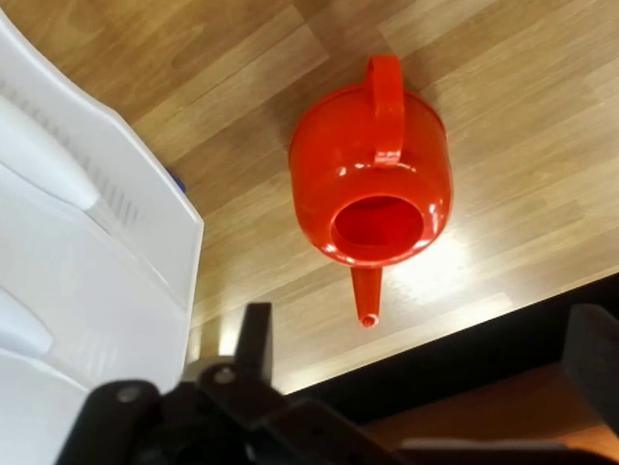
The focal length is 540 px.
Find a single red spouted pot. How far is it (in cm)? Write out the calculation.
Pixel: (358, 182)
Edges: (304, 234), (447, 144)
Size in pixels = sqrt((447 - 304)^2 + (234 - 144)^2) = 169 px
Actual size ≈ 10.9 cm
Distance from the camera = focal length * actual size / size in pixels = 540 * 10.9 / 169 = 34.8 cm
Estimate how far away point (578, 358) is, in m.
0.154
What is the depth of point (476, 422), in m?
2.048
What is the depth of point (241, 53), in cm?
35.4
